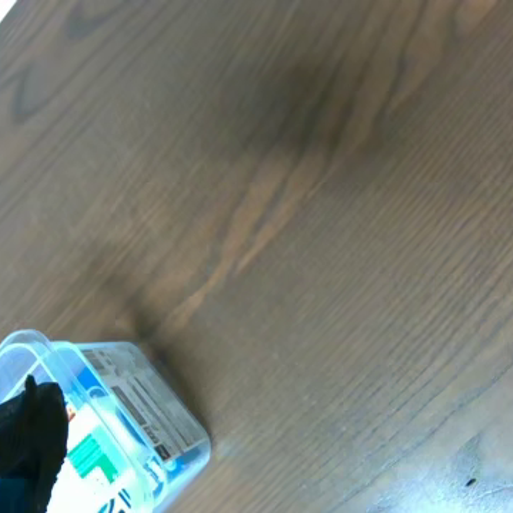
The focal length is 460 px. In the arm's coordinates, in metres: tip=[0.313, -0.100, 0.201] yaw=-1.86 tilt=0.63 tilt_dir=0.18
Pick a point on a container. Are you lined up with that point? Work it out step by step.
Container: at (137, 441)
Going straight down, the gripper lands at: (398, 349)
Gap right in the picture ≈ -0.146 m
Gap up in the picture ≈ -0.053 m
Picture right, in the arm's axes = (cos(yaw), sin(yaw)) = (cos(-1.86), sin(-1.86)) = (-0.285, -0.958)
Picture up, in the arm's axes = (-sin(yaw), cos(yaw)) = (0.958, -0.285)
Move = gap right × picture right + gap up × picture up = -0.146 × (-0.285, -0.958) + (-0.053) × (0.958, -0.285) = (-0.009, 0.155) m
Target = tip + move = (0.313, -0.100) + (-0.009, 0.155) = (0.304, 0.055) m
Length of the move = √((-0.009)² + 0.155²) = 0.155 m
Lined up (within 0.02 m)? 0.155 ≥ 0.02, so no
